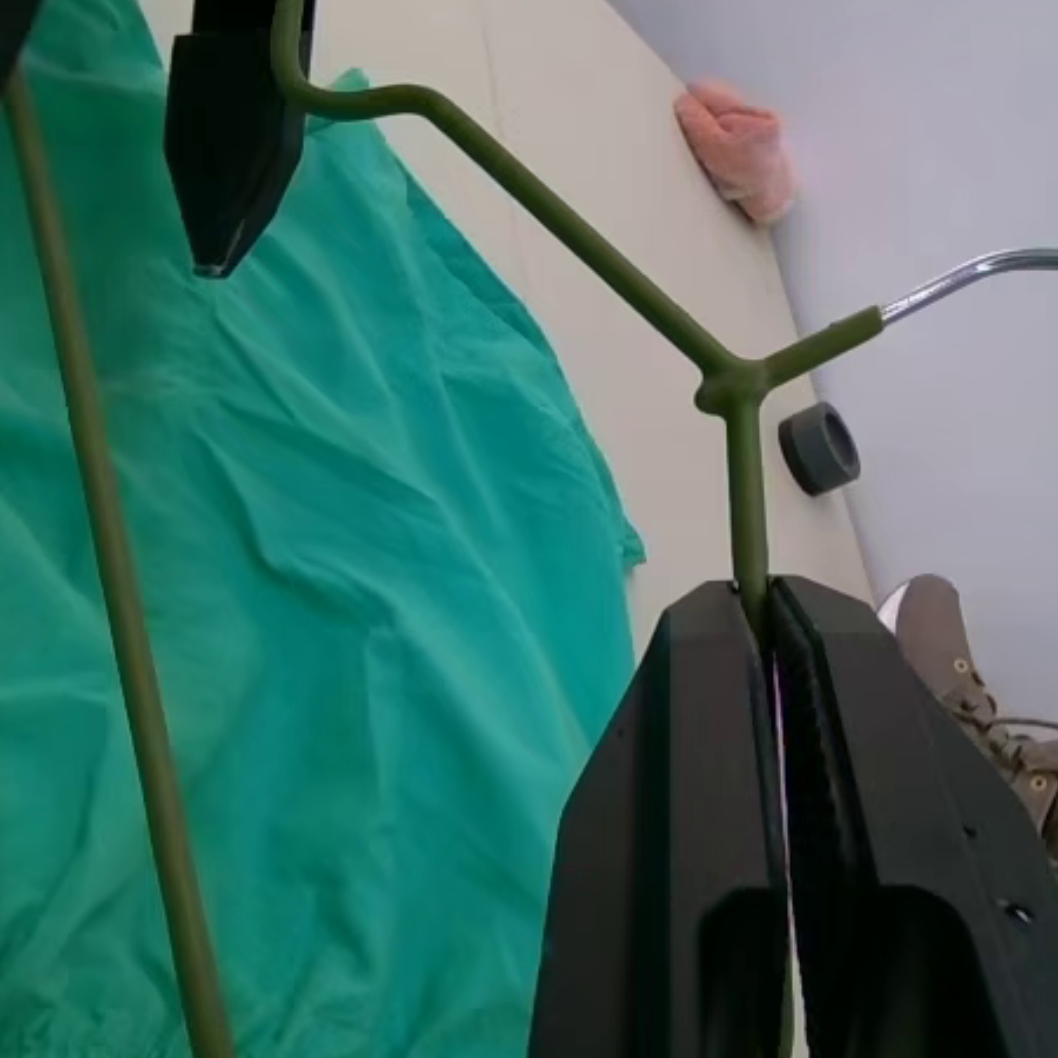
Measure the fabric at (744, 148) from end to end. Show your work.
Physical size: about 13.3 cm
Opposite edges: (703, 82), (784, 212)
Size in pixels = sqrt((784 - 703)^2 + (212 - 82)^2) = 153 px
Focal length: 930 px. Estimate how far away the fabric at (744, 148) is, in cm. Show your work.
Depth = focal length * physical size / size in pixels = 930 * 13.3 / 153 = 80.8 cm
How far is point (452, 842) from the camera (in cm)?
23.8
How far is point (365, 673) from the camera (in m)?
0.248
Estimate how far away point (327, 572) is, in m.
0.258
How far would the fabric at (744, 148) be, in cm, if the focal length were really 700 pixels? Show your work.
Depth = focal length * physical size / size in pixels = 700 * 13.3 / 153 = 60.8 cm
